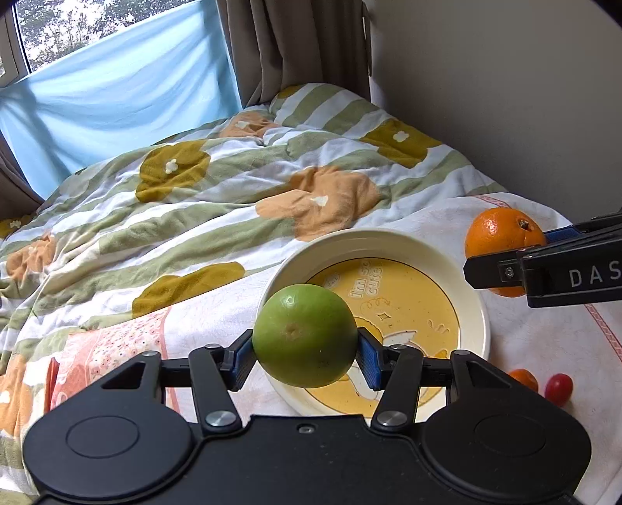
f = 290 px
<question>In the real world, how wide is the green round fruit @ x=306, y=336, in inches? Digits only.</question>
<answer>1.8</answer>
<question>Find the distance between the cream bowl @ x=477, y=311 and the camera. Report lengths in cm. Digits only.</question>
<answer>22.2</answer>
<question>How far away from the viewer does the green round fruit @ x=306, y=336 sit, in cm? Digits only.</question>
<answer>11.6</answer>
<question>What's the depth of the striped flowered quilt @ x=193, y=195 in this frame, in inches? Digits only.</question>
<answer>27.6</answer>
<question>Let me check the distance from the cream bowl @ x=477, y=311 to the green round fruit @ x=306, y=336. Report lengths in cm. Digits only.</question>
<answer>18.4</answer>
